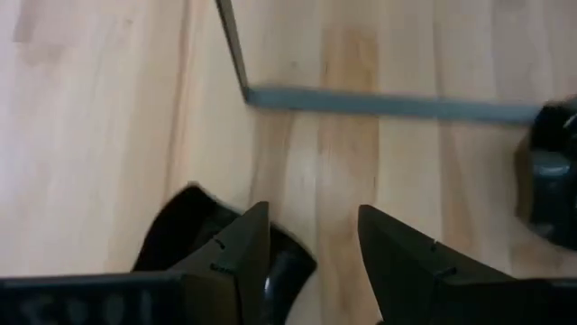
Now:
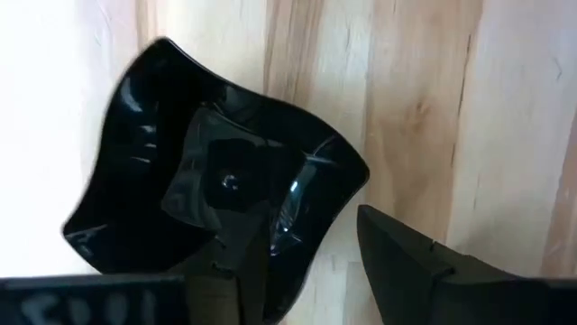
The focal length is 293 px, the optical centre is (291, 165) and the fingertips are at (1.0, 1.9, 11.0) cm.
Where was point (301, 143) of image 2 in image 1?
[275, 245]
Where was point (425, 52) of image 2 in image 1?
[349, 188]
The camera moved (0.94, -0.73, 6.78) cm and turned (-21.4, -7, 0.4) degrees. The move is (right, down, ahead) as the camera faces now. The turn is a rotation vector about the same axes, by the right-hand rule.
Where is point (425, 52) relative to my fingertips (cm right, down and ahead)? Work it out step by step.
Match in image 1: (349, 188)
Lens distortion: small
With the camera's turn undone = (349, 188) rotated by (21.4, 7, -0.4) degrees = (391, 74)
Disparity in x = 391 − 425 = -34 px
Pixels from centre = 391 − 291 = 100 px
Depth = (focal length × move right − pixels from centre × move ahead) / disparity = (293 × 0.94 − 100 × 6.78) / (-34) = (275.42 − 678) / (-34) = -402.58 / (-34) = 11.8 cm
Right of the camera = (x − centre x) × depth / focal length = (425 − 291) × 11.8 / 293 = 5.4 cm
Down from the camera = (y − centre y) × depth / focal length = (52 − 165) × 11.8 / 293 = -4.6 cm
Offset = (right, down, depth) − fingertips = (5.4, -4.6, 11.8) − (1.0, 1.9, 11.0) = (4.4, -6.5, 0.8) cm
Between the fingers? no
